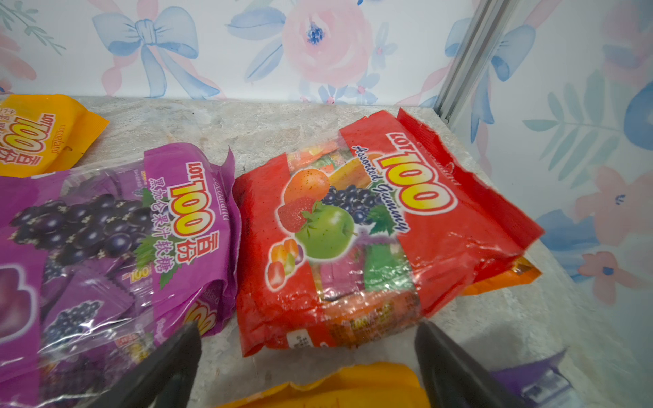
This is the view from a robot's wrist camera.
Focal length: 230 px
Input: What is the separation between the fingertips and the red pack at (371, 226)?
a) 3.5 cm
b) 6.2 cm
Output: b) 6.2 cm
